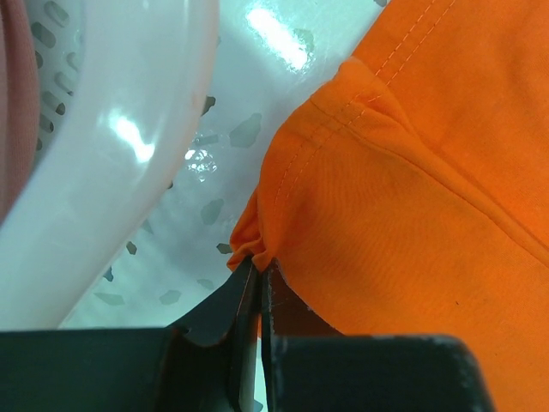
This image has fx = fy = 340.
What's the camera depth reading for the surface at (53, 241)? Report lengths in centimeters. A rough figure will do. Just the number.

14

Ranking the surface at (276, 312) and the surface at (93, 150) by distance from the camera, which comes out farther?

surface at (93, 150)

how far away is the surface at (231, 166) from the camera in this shot
Report lengths in centimeters. A rough figure will do. Just the number.

14

How far off is the surface at (330, 121) from whoever took this picture? Report lengths in centimeters. A rough figure will do. Just the number.

13

